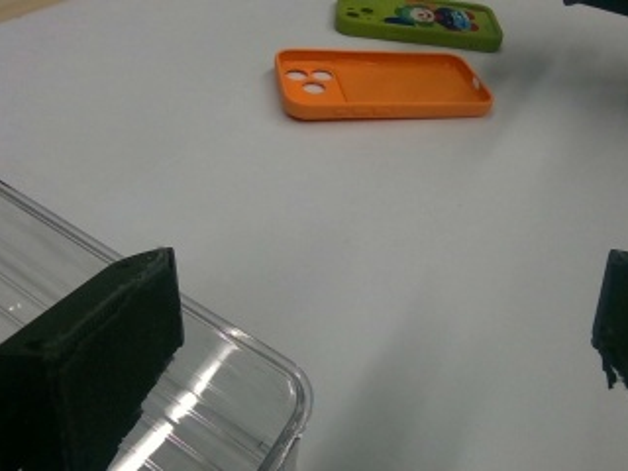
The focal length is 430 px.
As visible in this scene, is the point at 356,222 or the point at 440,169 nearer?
the point at 356,222

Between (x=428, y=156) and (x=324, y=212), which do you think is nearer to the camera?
(x=324, y=212)

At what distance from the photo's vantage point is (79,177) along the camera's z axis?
0.242m

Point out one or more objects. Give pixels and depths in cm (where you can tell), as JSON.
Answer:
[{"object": "green phone case", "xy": [417, 22], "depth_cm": 37.3}, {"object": "orange phone case", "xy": [381, 83], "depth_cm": 32.1}, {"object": "clear plastic tray", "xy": [8, 275]}]

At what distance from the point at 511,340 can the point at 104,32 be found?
36.1 centimetres

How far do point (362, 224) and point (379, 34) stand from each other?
22.1 cm

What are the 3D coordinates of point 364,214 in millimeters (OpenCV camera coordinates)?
(28, -11, 234)

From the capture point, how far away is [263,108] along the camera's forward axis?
0.292 meters

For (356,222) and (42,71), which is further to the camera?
(42,71)

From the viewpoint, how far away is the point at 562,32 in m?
0.406

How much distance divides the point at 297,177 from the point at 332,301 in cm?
8.4

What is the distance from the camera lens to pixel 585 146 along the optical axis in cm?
28.9

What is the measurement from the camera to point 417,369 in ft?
0.591

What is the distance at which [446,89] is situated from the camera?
32.2cm

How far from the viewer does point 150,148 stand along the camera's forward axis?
10.22 inches

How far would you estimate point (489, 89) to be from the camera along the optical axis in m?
0.328

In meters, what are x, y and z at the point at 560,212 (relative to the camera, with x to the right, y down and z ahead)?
(0.149, -0.014, 0.245)

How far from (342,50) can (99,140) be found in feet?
0.607
